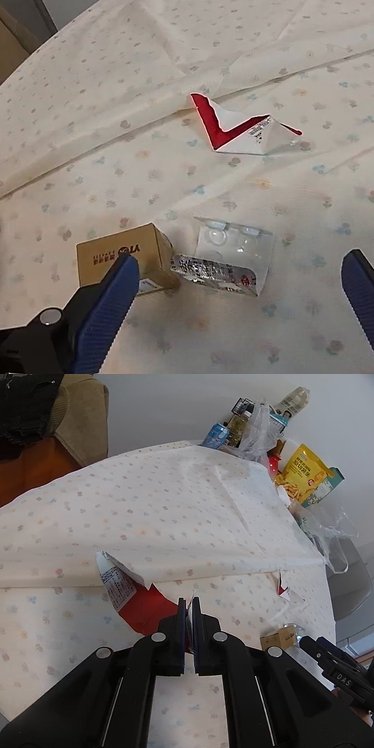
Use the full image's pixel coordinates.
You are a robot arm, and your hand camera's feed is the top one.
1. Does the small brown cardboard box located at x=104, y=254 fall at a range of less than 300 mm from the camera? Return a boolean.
true
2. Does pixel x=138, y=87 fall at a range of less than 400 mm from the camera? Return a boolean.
true
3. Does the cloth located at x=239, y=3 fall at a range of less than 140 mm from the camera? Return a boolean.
false
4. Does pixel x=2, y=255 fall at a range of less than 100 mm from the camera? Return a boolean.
false
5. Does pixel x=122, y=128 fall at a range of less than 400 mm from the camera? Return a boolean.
true
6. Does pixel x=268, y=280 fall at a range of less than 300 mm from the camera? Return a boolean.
true
